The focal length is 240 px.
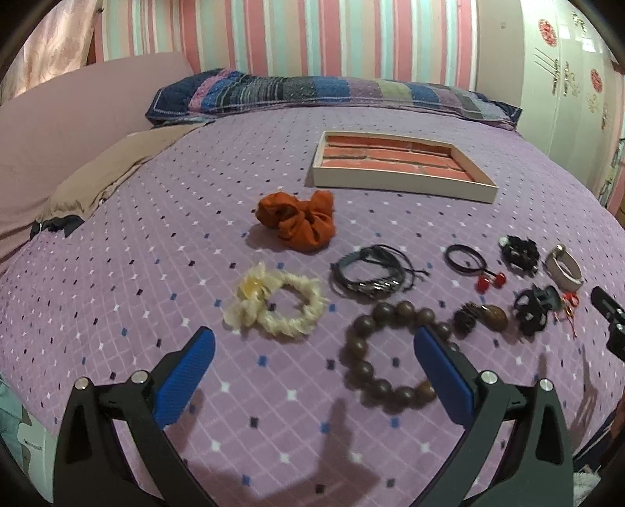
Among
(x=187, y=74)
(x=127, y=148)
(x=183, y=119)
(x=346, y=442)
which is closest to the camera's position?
(x=346, y=442)

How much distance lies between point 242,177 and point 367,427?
0.42 meters

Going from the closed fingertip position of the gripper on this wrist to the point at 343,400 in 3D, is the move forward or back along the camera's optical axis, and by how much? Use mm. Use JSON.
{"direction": "forward", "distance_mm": 26}

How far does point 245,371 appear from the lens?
171mm

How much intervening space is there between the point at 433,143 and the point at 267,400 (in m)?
0.62

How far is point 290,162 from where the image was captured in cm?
46.8

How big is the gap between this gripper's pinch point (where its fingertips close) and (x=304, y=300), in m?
0.09

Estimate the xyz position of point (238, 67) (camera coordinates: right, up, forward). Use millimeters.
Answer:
(-566, 1423, 1338)

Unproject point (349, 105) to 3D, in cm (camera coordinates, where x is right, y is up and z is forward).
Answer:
(17.4, 73.0, 99.4)

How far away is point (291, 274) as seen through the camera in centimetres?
22.3

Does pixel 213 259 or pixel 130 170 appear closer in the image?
pixel 213 259

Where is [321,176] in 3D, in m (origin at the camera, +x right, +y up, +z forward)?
(0.013, 0.126, 0.366)

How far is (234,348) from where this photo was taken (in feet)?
0.60

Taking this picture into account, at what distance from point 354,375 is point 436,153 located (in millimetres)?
574

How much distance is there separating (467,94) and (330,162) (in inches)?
60.13

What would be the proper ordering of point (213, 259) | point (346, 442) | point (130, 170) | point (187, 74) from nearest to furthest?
point (346, 442), point (213, 259), point (130, 170), point (187, 74)

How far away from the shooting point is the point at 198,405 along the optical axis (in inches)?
5.85

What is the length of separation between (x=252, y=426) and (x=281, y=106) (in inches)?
48.13

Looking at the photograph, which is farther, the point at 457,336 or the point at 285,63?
the point at 285,63

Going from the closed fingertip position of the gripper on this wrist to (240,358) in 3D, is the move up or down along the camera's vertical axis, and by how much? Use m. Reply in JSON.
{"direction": "down", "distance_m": 0.049}

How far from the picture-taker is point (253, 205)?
34.0 cm

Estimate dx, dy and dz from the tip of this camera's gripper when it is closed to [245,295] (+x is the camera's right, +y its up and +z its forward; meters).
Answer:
(-0.058, 0.001, 0.067)

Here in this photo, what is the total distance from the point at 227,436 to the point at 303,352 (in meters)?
0.09

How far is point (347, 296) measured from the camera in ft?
0.72

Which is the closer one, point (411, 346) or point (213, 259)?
point (411, 346)

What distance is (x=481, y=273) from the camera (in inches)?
8.99

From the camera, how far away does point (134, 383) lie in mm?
57
